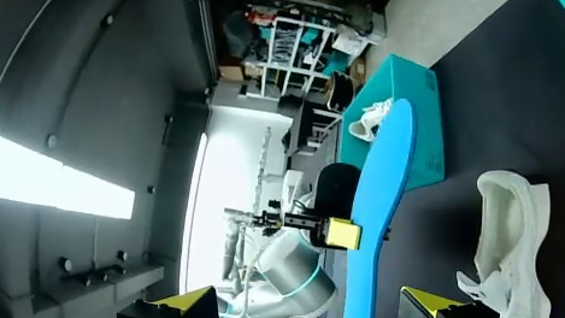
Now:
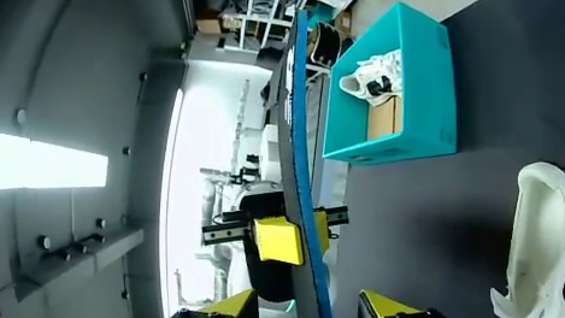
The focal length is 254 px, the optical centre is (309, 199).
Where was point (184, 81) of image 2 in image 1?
[208, 126]
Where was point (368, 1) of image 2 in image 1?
[379, 47]
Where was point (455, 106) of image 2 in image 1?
[443, 140]
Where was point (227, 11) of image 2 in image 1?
[248, 59]
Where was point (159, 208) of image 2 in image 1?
[181, 248]
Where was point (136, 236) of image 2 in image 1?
[157, 273]
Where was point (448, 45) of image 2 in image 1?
[436, 87]
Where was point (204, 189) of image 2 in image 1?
[227, 229]
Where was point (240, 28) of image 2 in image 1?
[261, 75]
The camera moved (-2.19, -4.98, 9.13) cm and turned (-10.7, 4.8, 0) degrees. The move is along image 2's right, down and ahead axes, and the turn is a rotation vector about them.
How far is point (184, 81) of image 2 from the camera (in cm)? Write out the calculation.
In image 1: (208, 126)
Lens distortion: too large to triangulate
Depth by eye ≈ 412.7 cm
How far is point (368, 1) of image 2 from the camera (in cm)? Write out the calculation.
In image 1: (379, 47)
Lens distortion: too large to triangulate
Depth by eye ≈ 235.1 cm
